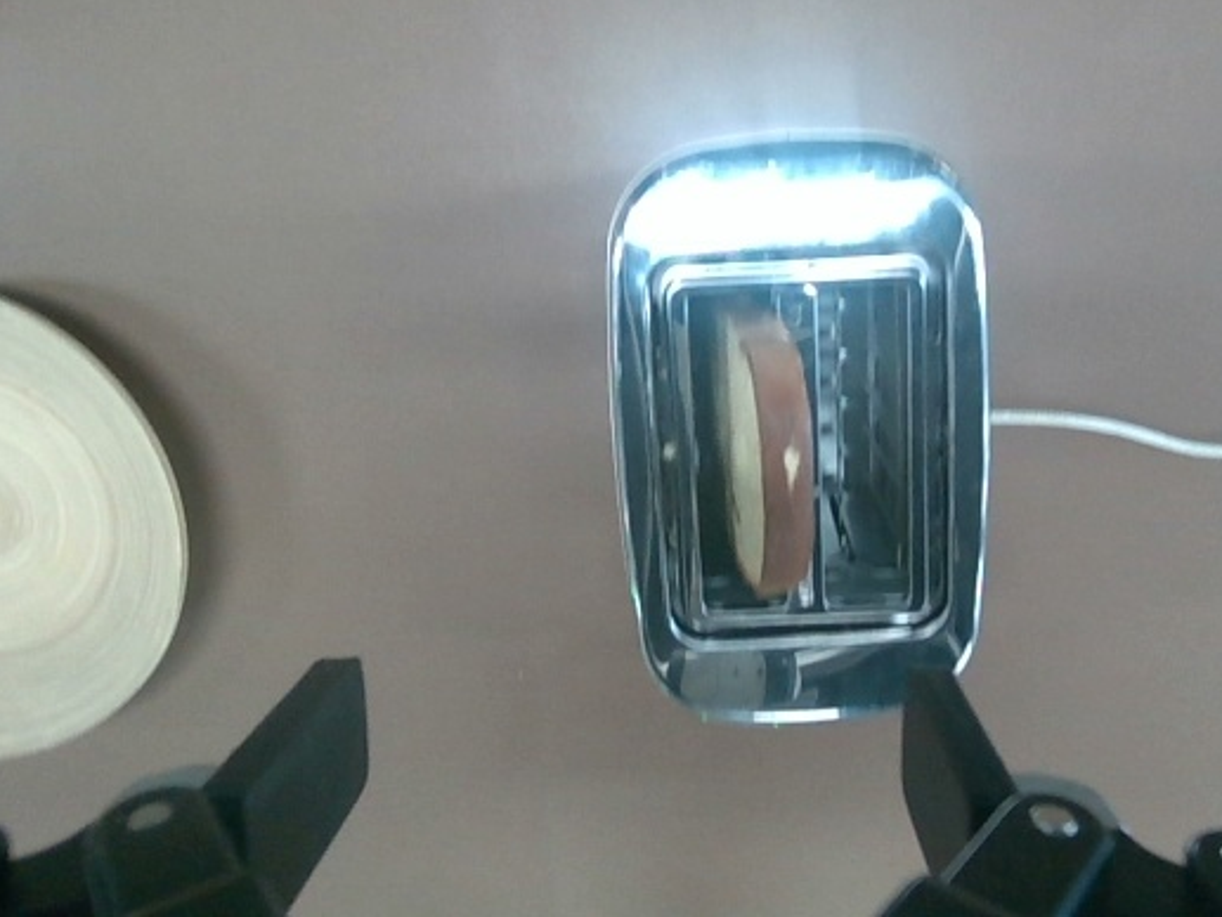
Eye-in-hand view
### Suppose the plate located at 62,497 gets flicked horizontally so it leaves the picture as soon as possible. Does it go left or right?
left

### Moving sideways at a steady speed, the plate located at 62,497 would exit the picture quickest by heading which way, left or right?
left

